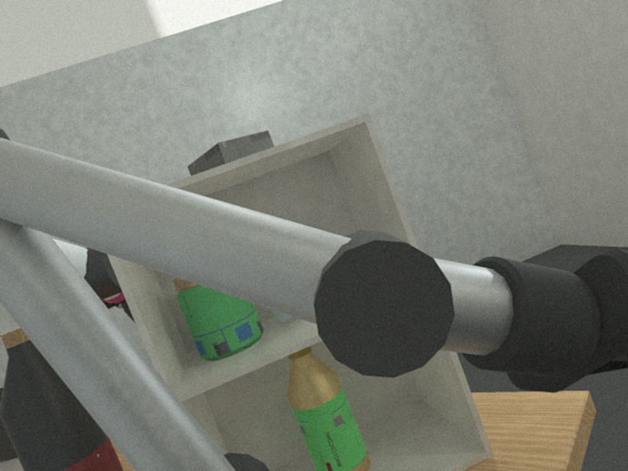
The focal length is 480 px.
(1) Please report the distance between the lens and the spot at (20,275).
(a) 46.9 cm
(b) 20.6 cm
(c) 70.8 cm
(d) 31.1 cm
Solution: (d) 31.1 cm
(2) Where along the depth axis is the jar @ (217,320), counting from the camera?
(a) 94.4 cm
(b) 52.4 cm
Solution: (b) 52.4 cm
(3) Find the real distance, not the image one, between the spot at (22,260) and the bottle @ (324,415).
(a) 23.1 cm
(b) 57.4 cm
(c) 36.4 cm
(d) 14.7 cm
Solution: (c) 36.4 cm
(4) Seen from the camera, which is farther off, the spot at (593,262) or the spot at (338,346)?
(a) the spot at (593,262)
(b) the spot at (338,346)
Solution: (a) the spot at (593,262)
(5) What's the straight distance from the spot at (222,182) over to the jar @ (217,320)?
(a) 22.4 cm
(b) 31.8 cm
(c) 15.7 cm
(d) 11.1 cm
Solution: (c) 15.7 cm
